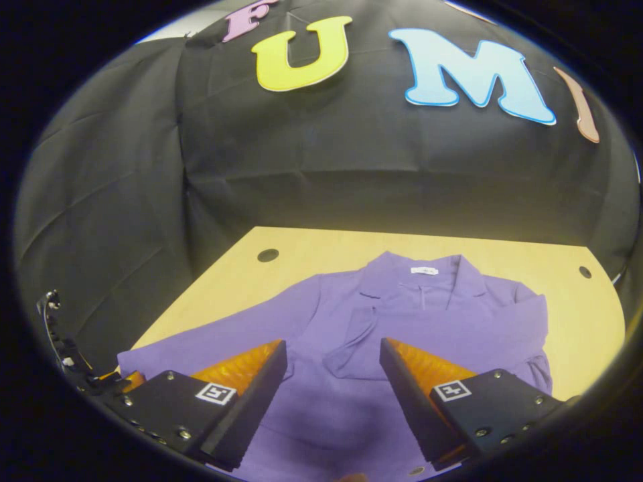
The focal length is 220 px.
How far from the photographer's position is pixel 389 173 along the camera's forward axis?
0.456m

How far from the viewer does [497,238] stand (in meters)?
0.423

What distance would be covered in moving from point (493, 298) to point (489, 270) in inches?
3.90

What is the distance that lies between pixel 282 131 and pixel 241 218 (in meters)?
0.379

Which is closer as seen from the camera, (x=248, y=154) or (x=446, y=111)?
(x=446, y=111)

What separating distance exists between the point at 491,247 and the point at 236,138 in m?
0.794

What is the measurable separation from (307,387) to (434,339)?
0.188 m

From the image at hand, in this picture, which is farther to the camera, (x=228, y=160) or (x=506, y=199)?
(x=228, y=160)

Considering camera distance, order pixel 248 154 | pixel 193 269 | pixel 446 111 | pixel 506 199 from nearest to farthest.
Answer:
1. pixel 446 111
2. pixel 506 199
3. pixel 248 154
4. pixel 193 269

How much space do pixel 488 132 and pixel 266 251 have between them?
2.067 feet

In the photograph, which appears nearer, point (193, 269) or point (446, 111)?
point (446, 111)

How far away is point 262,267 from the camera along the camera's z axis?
0.485 metres

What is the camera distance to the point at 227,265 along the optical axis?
1.680 ft

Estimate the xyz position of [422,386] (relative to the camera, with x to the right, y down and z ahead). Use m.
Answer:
(0.047, 0.078, 0.071)

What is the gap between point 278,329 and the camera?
0.305 m

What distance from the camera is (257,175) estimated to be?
0.605 metres

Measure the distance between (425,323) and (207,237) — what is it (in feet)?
2.925

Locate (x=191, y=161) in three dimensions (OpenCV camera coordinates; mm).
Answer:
(-507, -353, 673)

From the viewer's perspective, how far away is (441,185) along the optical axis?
420 millimetres

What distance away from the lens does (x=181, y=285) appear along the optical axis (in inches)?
36.36

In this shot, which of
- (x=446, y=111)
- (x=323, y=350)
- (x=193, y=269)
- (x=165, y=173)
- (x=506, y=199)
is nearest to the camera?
(x=323, y=350)

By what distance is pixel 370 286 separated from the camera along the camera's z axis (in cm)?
36.8

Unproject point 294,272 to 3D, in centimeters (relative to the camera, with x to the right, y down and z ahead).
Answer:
(-5.9, 7.5, 45.5)
